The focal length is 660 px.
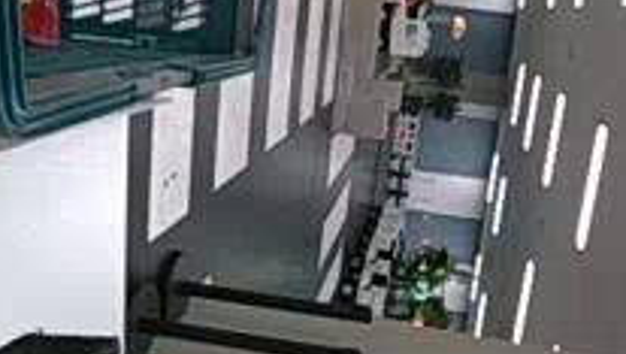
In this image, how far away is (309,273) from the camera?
6.698 metres

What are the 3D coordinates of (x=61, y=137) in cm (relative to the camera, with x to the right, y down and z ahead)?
(-19.8, -3.2, 53.6)

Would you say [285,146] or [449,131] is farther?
[449,131]

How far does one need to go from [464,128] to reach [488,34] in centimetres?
180.0

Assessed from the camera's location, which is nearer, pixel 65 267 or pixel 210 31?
pixel 210 31

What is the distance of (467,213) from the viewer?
485.04 inches

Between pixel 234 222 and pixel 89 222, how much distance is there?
3220 millimetres

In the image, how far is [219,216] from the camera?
3.488 meters

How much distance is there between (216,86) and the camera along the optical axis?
3.125 meters

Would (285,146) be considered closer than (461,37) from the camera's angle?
Yes

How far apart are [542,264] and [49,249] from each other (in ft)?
26.248

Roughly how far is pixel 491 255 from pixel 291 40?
8.665m

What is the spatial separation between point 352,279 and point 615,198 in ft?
15.677

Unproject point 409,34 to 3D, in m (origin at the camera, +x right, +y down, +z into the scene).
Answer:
(1.390, -2.034, 9.218)

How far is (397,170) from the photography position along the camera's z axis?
1251.8 centimetres

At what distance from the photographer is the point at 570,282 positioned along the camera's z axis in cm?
659.1

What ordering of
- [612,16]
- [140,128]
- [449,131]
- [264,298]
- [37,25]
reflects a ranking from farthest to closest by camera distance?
[449,131] → [612,16] → [264,298] → [140,128] → [37,25]

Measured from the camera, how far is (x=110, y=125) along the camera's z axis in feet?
2.020

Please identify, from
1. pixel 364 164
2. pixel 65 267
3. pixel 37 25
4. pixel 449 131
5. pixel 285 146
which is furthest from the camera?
pixel 449 131

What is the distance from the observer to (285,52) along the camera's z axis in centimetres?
433.7

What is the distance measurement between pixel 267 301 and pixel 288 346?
0.434 m

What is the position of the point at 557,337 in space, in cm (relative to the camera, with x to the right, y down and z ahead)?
(255.6, 167.1, 671.8)

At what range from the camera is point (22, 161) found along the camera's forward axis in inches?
19.41
